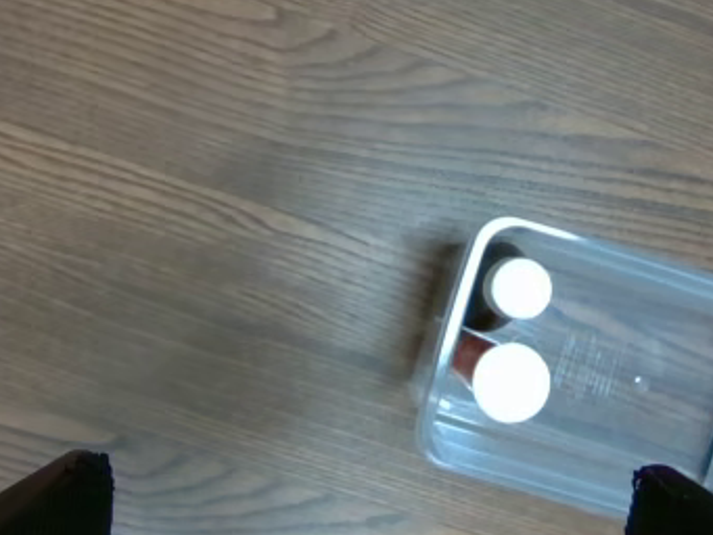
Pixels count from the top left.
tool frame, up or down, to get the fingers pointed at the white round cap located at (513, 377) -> Down.
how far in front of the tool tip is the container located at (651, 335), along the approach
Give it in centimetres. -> 31.0 cm.
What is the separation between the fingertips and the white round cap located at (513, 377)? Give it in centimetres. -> 21.2 cm.
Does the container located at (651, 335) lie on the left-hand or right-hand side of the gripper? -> Right.
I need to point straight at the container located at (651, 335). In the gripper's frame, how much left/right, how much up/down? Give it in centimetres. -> Right by 18.7 cm and down by 17.6 cm.
